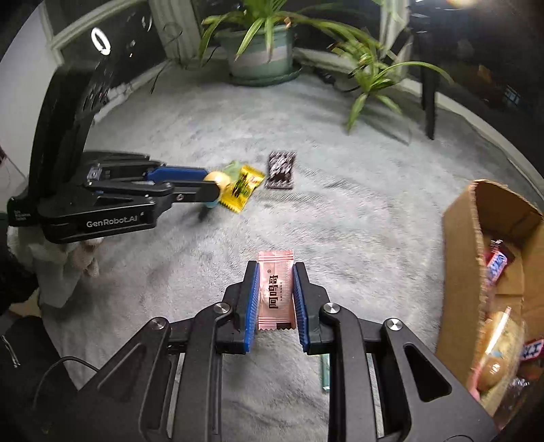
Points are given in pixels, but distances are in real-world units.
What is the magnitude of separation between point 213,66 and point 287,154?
45.8 centimetres

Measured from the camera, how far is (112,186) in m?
0.108

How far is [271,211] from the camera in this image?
19.6 centimetres

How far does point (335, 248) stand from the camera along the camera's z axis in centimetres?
16.9

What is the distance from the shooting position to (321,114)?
268 mm

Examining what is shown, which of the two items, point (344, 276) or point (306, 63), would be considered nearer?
point (344, 276)

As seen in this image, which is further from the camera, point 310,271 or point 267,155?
point 267,155

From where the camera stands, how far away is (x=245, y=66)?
0.308 metres

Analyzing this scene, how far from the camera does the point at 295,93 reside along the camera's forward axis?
1.012ft

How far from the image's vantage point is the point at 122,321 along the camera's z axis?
15.1cm

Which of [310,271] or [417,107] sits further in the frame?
[417,107]

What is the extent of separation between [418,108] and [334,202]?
0.905ft

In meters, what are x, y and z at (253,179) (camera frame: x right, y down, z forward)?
(-0.019, -0.036, 0.208)

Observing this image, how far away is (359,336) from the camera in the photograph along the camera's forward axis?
6.0 cm

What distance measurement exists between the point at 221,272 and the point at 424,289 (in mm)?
177

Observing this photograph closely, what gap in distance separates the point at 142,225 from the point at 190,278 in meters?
0.080

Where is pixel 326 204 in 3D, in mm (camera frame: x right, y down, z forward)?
(50, -10, 192)
